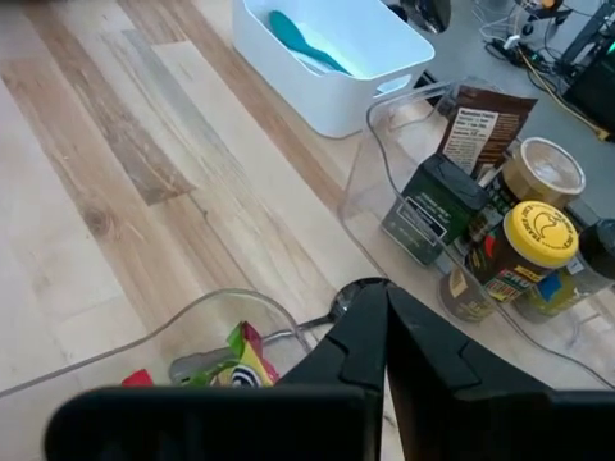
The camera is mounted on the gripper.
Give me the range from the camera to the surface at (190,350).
Around 282 mm.

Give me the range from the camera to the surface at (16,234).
Around 301 mm.

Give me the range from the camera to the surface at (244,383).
Around 182 mm.

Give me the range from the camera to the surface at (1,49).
Around 394 mm.

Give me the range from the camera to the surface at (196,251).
Around 324 mm.

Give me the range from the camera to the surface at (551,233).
Around 261 mm.

